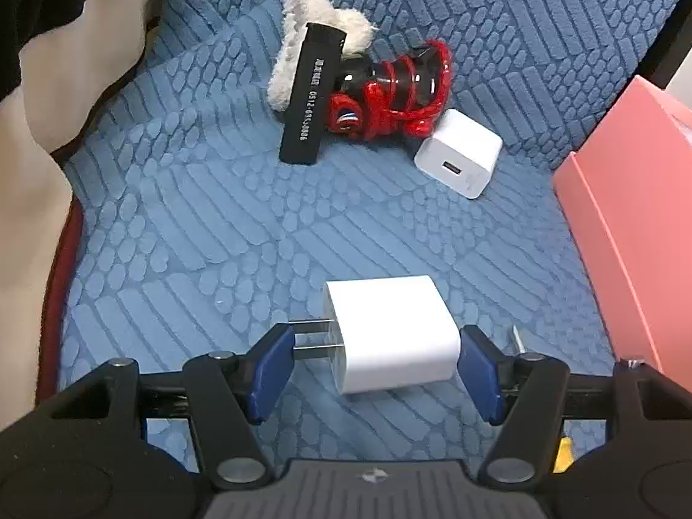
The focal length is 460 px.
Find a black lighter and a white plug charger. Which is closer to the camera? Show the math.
Black lighter: pixel (312, 95), depth ~ 25.8 cm
White plug charger: pixel (390, 333), depth ~ 15.0 cm
Compare the depths: 15.0 < 25.8
Closer to the camera: white plug charger
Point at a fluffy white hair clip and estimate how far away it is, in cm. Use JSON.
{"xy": [305, 10], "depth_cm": 27.0}
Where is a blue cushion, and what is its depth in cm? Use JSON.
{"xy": [256, 223], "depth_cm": 23.4}
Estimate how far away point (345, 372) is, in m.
0.144
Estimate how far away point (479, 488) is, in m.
0.057
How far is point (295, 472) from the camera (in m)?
0.060
